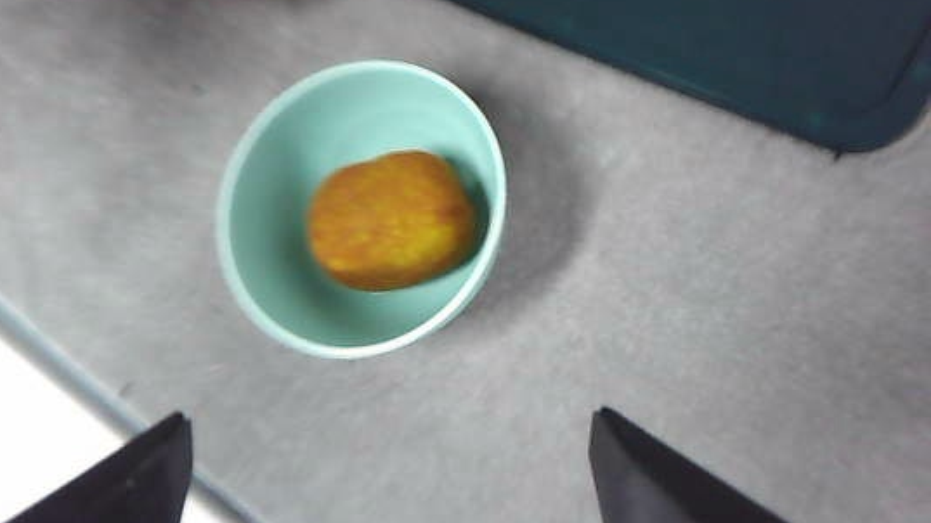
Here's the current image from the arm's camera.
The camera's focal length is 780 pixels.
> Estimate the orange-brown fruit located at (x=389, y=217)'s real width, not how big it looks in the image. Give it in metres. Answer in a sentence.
The true width of the orange-brown fruit located at (x=389, y=217) is 0.067 metres.
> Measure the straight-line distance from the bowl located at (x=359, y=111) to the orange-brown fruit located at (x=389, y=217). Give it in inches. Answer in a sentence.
Measured in 3D, the distance from the bowl located at (x=359, y=111) to the orange-brown fruit located at (x=389, y=217) is 2.3 inches.
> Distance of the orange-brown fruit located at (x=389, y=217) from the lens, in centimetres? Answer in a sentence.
In this image, the depth of the orange-brown fruit located at (x=389, y=217) is roughly 31.2 centimetres.
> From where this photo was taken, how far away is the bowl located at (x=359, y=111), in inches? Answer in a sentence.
Looking through the camera, the bowl located at (x=359, y=111) is about 13.4 inches away.
